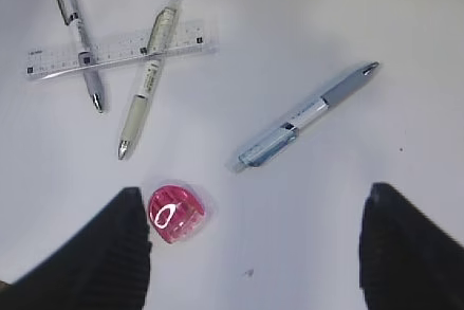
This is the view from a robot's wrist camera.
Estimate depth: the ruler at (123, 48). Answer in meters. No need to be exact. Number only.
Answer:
0.46
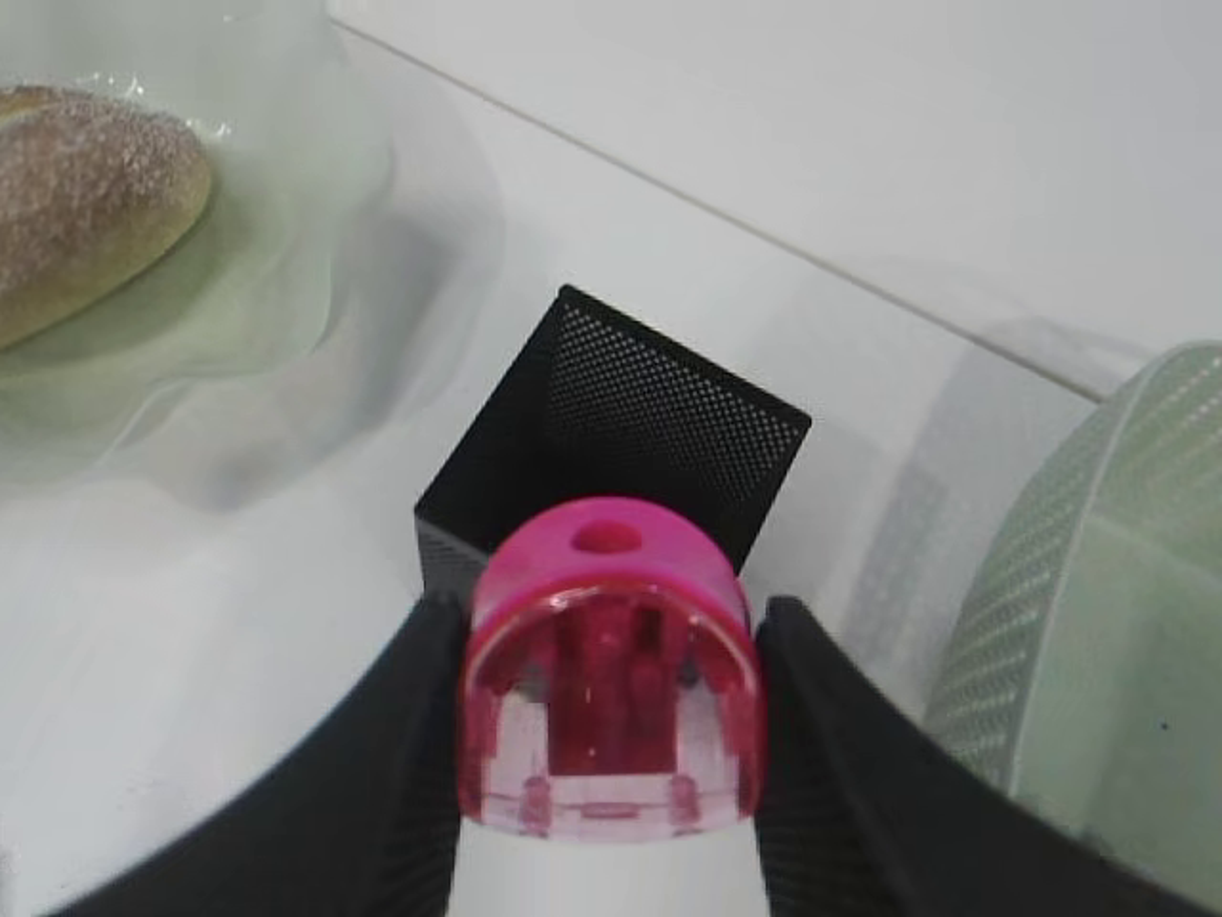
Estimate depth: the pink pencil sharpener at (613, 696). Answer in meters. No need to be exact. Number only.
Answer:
0.10
